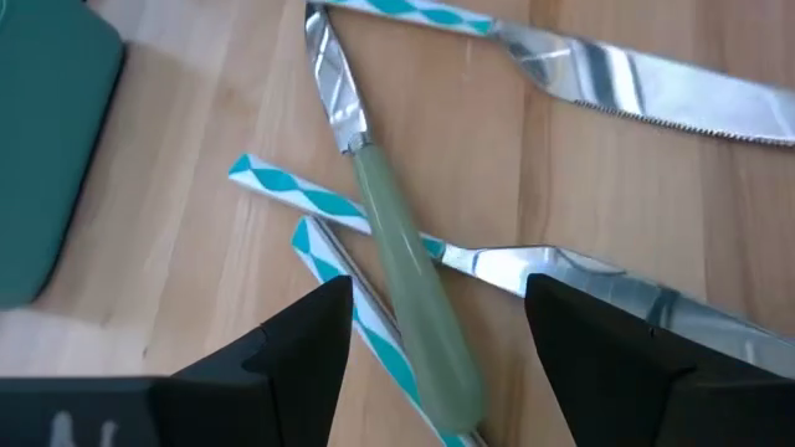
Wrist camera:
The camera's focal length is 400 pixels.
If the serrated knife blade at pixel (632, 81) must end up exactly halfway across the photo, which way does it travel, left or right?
Left.

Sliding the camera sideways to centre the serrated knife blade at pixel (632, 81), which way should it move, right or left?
Right.

